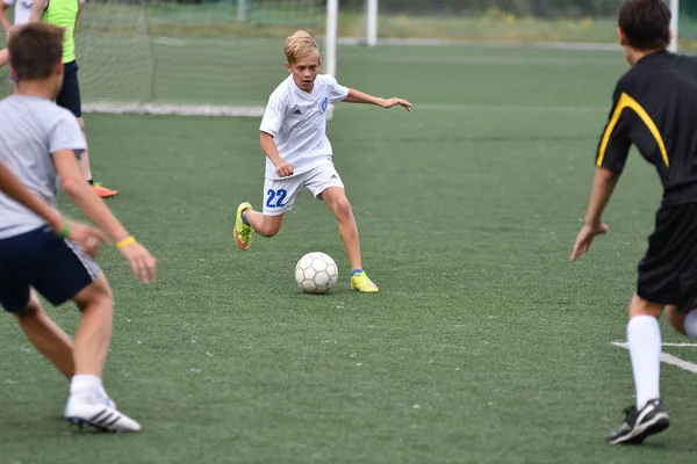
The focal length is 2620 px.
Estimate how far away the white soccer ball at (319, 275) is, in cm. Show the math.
Endpoints: (294, 273), (338, 273)
Physical size ~ 25.7 cm
Size in the image = 338 - 294 = 44 px
Distance from the camera = focal length * physical size / size in the image = 2620 * 25.7 / 44 = 1530.3 cm
